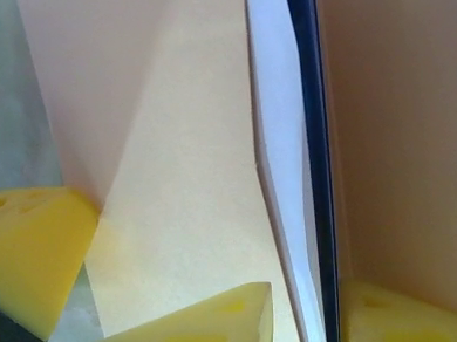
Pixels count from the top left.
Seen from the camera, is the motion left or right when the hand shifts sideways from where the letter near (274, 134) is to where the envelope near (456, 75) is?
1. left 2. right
2
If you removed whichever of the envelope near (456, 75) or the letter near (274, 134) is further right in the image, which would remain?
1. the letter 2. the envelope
1
